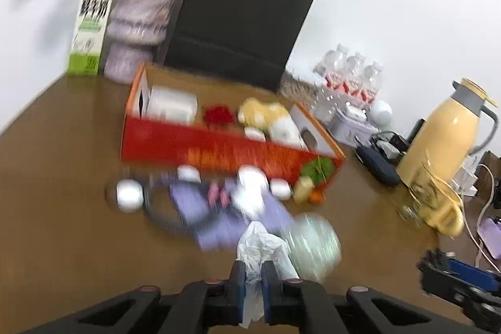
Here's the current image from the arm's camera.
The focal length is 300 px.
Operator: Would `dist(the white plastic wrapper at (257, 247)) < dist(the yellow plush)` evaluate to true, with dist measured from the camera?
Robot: Yes.
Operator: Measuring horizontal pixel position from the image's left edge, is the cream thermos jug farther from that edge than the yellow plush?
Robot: Yes.
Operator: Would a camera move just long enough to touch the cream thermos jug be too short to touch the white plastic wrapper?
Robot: No.
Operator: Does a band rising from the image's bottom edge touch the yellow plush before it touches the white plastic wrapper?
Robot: No.
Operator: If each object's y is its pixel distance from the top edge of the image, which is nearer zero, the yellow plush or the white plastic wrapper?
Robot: The yellow plush.
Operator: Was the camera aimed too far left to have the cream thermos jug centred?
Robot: Yes.
